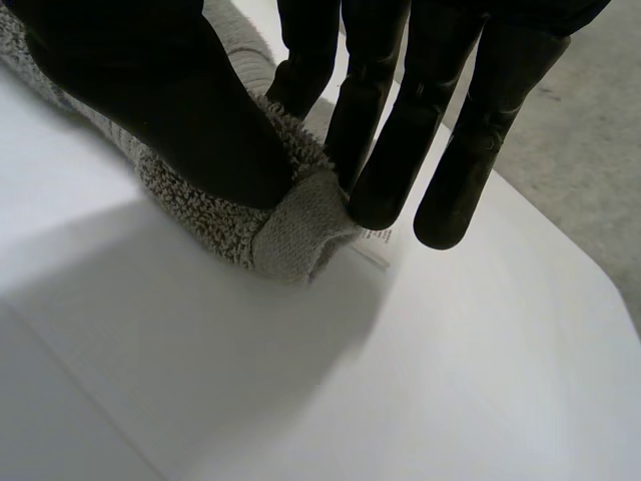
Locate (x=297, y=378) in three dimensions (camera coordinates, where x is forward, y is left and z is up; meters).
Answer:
(0.128, 0.006, -0.046)

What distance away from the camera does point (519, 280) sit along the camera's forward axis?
30.2cm

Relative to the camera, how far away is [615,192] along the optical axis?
0.49 metres

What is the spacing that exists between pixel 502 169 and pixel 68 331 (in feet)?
1.81

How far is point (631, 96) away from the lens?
0.45 meters

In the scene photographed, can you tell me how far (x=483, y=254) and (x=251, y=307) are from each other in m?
0.21

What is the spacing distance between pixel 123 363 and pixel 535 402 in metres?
0.20

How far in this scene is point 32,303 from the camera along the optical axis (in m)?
0.10

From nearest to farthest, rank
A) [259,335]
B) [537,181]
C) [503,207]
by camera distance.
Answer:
[259,335] → [503,207] → [537,181]

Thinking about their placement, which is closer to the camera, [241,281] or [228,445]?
[228,445]

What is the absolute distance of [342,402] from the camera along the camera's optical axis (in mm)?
133

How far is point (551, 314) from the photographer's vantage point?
0.976ft

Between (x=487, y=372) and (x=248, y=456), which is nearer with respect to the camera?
(x=248, y=456)

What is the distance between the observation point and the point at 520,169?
527 mm

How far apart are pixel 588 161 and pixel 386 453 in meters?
0.51

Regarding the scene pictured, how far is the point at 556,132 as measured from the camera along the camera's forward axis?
495 millimetres

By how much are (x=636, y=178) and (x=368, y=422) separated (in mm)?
521

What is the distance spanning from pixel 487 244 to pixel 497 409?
6.21 inches

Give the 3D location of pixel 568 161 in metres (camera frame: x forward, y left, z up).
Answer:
(0.500, -0.321, 0.096)

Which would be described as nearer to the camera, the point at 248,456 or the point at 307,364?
the point at 248,456

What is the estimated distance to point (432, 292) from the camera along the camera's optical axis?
212 millimetres

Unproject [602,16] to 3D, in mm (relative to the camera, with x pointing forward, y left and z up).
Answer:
(437, -319, 247)

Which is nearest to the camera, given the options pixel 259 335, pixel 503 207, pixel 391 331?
pixel 259 335
